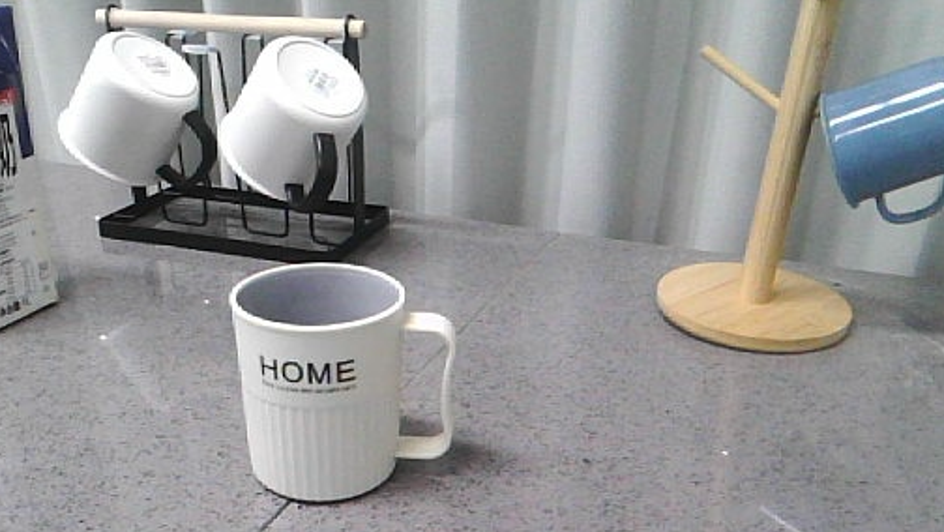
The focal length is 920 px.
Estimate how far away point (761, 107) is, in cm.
72.4
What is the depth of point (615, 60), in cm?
75.4
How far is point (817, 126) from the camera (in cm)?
70.1
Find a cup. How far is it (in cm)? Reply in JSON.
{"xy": [334, 332], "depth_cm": 40.3}
